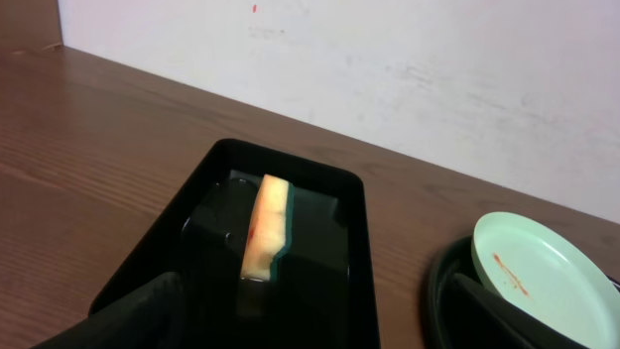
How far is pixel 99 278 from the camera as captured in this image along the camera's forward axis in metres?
0.25

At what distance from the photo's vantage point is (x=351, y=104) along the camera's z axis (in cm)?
57.8

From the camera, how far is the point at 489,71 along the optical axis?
513mm

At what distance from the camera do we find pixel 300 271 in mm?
310

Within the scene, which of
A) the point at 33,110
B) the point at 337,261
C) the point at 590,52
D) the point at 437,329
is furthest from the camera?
the point at 590,52

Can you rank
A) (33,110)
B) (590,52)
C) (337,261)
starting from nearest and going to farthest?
(337,261) < (33,110) < (590,52)

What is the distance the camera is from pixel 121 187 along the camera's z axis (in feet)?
1.12

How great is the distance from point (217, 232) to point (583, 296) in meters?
0.42

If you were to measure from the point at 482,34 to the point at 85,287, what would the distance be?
58.3 centimetres

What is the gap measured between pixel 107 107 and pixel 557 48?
2.227 feet

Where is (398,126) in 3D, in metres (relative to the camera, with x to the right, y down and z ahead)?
(0.161, -0.087, 0.584)

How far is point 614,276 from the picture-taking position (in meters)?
0.46

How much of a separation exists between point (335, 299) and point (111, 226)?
0.711 feet

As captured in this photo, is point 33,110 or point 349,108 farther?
point 349,108

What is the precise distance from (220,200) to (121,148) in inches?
5.94

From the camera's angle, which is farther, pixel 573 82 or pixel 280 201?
pixel 573 82

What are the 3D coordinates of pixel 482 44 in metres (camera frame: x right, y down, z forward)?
(0.268, -0.203, 0.494)

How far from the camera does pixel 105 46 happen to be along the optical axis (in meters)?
0.60

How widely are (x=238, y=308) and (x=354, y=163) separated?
1.072 feet

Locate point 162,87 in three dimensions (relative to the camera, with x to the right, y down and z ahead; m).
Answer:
(-0.264, -0.155, 0.578)

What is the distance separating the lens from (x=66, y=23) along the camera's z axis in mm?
594

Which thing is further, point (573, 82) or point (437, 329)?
point (573, 82)

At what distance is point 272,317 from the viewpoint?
10.29 inches
